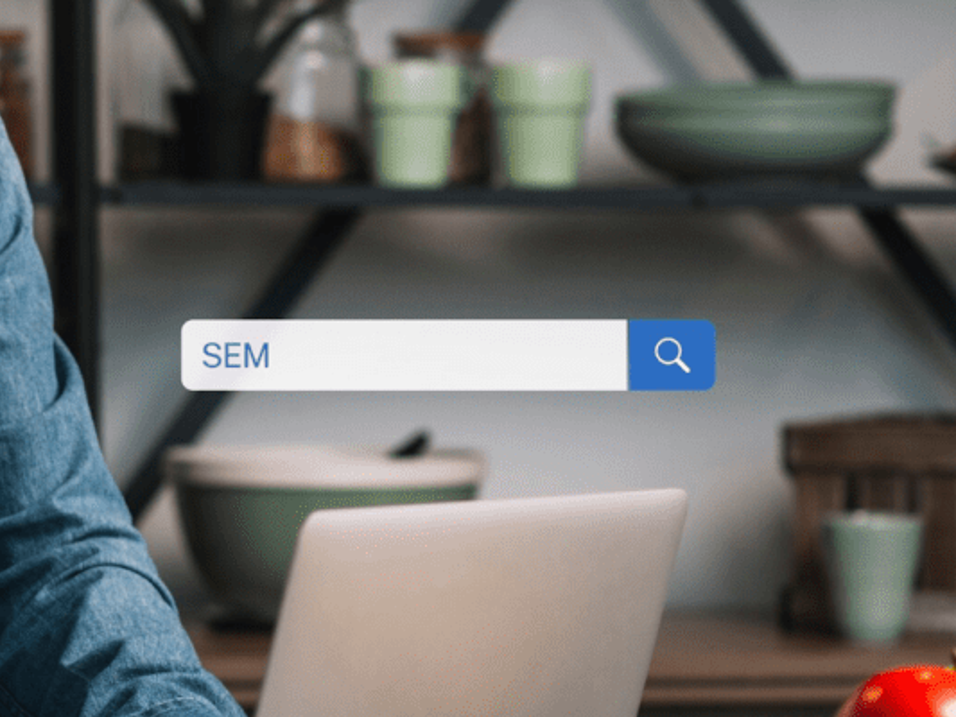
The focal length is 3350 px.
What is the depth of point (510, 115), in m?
3.202
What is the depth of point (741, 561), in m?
3.561
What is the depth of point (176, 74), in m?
3.187
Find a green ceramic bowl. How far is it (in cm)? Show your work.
Position in the image: (286, 493)
Edge pixels: (183, 531), (479, 457)
Size in pixels = √((479 - 183)² + (531 - 457)²) = 305 px
Actual size ≈ 28.3 cm
Depth = focal length × actual size / size in pixels = 3350 × 28.3 / 305 = 310.8 cm
